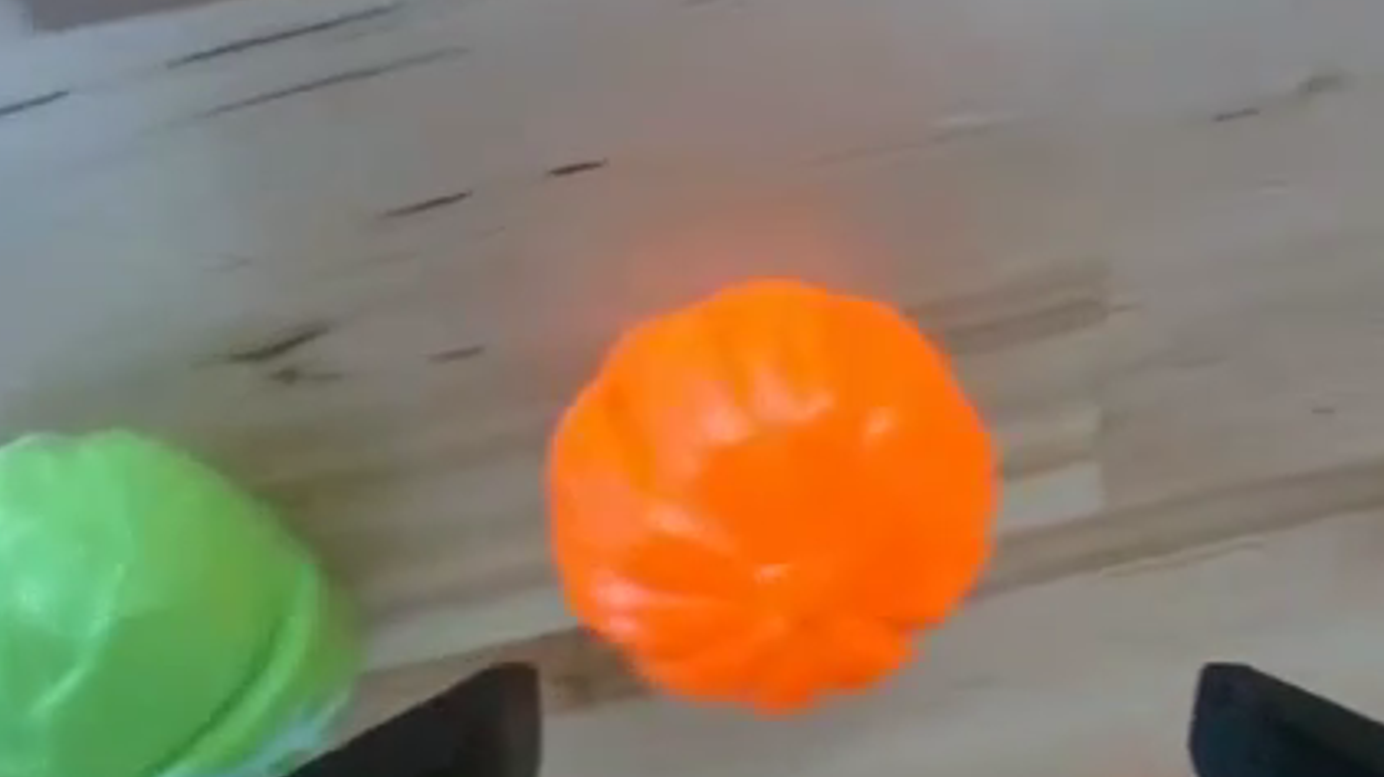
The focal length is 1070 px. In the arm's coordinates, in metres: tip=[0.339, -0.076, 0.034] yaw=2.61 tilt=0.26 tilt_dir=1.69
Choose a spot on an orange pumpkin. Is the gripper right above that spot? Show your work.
Orange pumpkin: pixel (772, 493)
Going straight down, the gripper lands at: (871, 655)
Error right in the image ~ -0.011 m
Error up in the image ~ 0.020 m
Image right, in the arm's axes = (cos(yaw), sin(yaw)) = (cos(2.61), sin(2.61)) = (-0.862, 0.507)
Image up, in the arm's axes = (-sin(yaw), cos(yaw)) = (-0.507, -0.862)
Move = error right * image right + error up * image up = -0.011 * (-0.862, 0.507) + 0.020 * (-0.507, -0.862) = (-0.001, -0.023) m
New position = tip + move = (0.339, -0.076) + (-0.001, -0.023) = (0.338, -0.099) m
Length of the move = sqrt((-0.001)**2 + (-0.023)**2) = 0.023 m
Lined up (within 0.02 m)? 0.023 >= 0.02, so no
